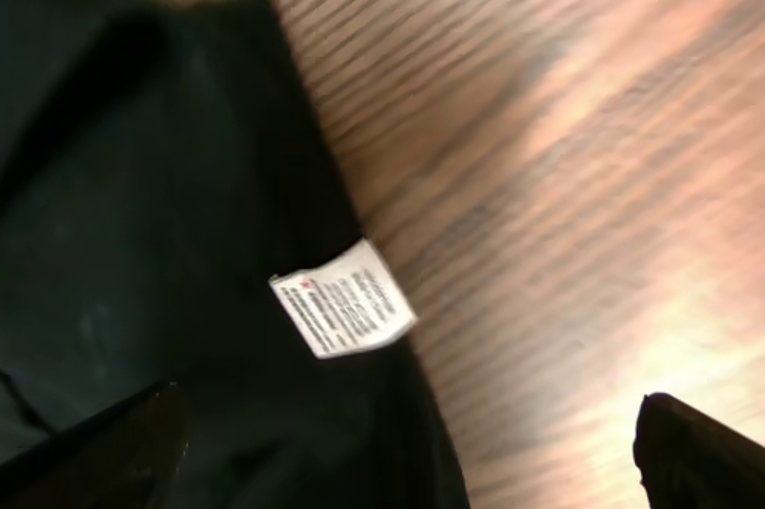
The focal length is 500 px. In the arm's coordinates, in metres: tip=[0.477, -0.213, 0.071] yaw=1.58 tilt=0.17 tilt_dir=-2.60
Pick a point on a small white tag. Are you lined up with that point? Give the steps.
Small white tag: pixel (343, 300)
Going straight down, the gripper lands at: (431, 271)
Error right in the picture ≈ -0.019 m
Error up in the picture ≈ 0.009 m, after correcting for the viewing angle (in raw pixels, the point is below the landing spot)
Picture right, in the arm's axes = (cos(yaw), sin(yaw)) = (cos(1.58), sin(1.58)) = (-0.009, 1.000)
Picture up, in the arm's axes = (-sin(yaw), cos(yaw)) = (-1.000, -0.009)
Move = error right · picture right + error up · picture up = -0.019 · (-0.009, 1.000) + 0.009 · (-1.000, -0.009) = (-0.009, -0.019) m
New position = tip + move = (0.477, -0.213) + (-0.009, -0.019) = (0.468, -0.232) m
Length of the move = √((-0.009)² + (-0.019)²) = 0.021 m
Lined up (within 0.02 m)? 0.021 ≥ 0.02, so no
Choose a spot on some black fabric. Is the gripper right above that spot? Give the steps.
Black fabric: pixel (132, 182)
Going straight down, the gripper lands at: (431, 271)
Error right in the picture ≈ -0.096 m
Error up in the picture ≈ 0.029 m
Picture right, in the arm's axes = (cos(yaw), sin(yaw)) = (cos(1.58), sin(1.58)) = (-0.009, 1.000)
Picture up, in the arm's axes = (-sin(yaw), cos(yaw)) = (-1.000, -0.009)
Move = error right · picture right + error up · picture up = -0.096 · (-0.009, 1.000) + 0.029 · (-1.000, -0.009) = (-0.028, -0.096) m
New position = tip + move = (0.477, -0.213) + (-0.028, -0.096) = (0.449, -0.309) m
Length of the move = √((-0.028)² + (-0.096)²) = 0.100 m
Lined up (within 0.02 m)? 0.100 ≥ 0.02, so no
